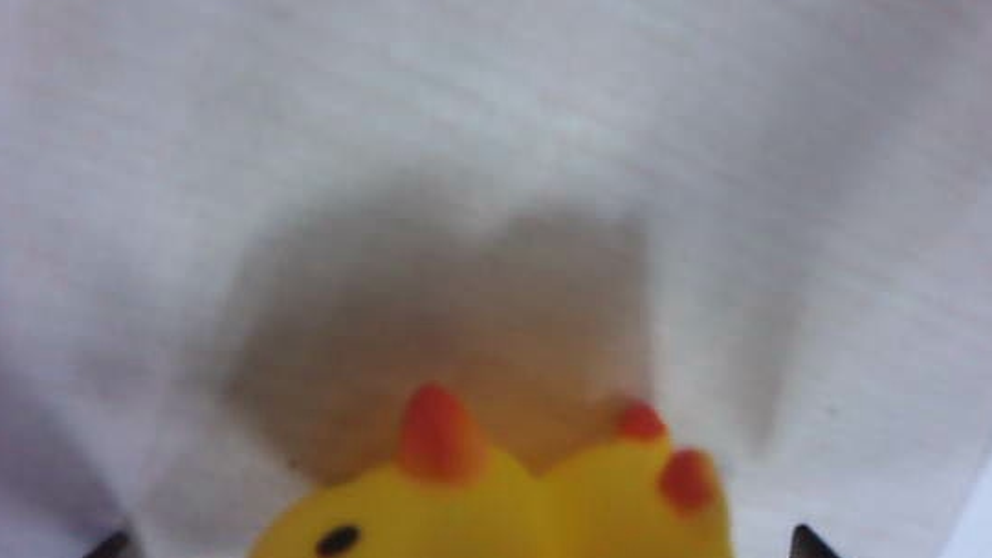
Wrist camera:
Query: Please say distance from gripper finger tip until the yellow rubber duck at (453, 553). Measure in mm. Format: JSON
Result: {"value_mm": 17}
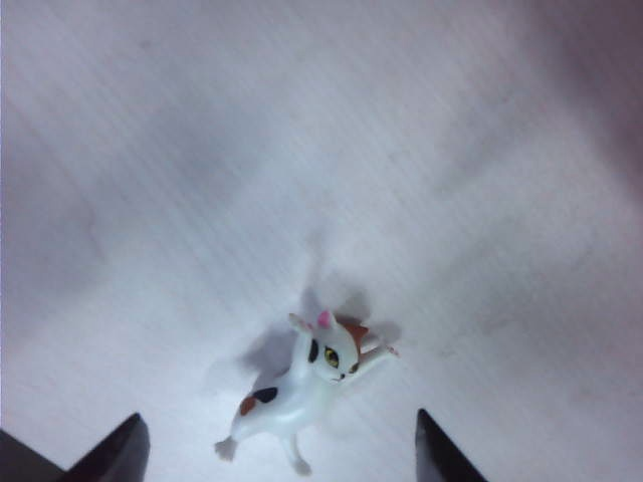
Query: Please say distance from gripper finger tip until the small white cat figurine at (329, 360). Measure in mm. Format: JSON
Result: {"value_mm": 41}
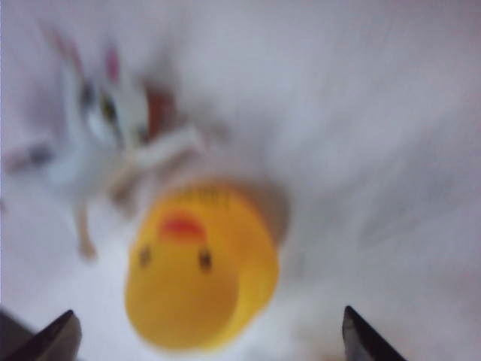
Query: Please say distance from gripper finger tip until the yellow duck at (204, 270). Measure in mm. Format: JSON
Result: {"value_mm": 22}
